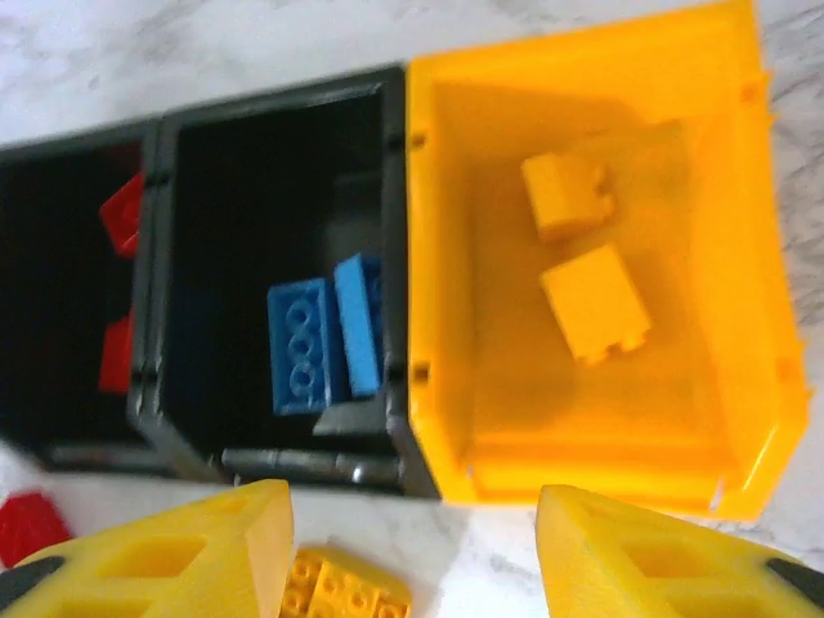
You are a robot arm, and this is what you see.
True or false: from the camera, it is false that the blue brick located at (x=304, y=327) is left of the yellow lego located at (x=594, y=296)?

false

Placing cropped thumbnails of the blue brick located at (x=304, y=327) and the yellow lego located at (x=594, y=296) side by side in their original left-to-right order, which would be at the left end, the blue brick located at (x=304, y=327) or the yellow lego located at (x=594, y=296)?

the blue brick

